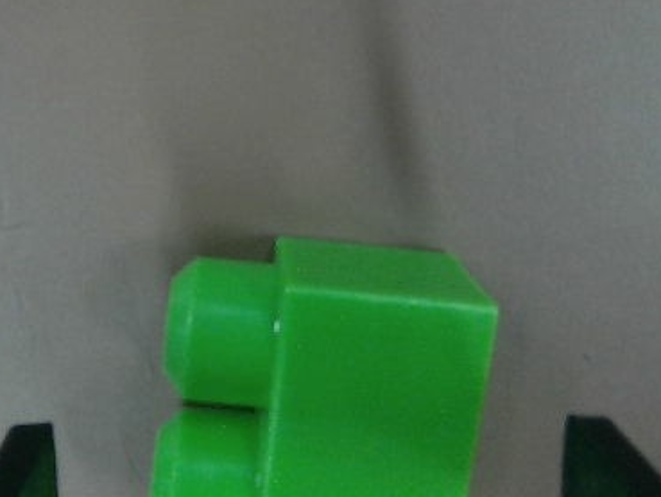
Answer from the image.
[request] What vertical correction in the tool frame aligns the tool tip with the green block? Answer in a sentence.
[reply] In the tool frame, the up-or-down offset from the tool line to the green block is 2.1 cm up.
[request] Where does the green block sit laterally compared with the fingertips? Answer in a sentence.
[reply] The arm's lateral step to align the jaws with the green block is 0.5 cm right.
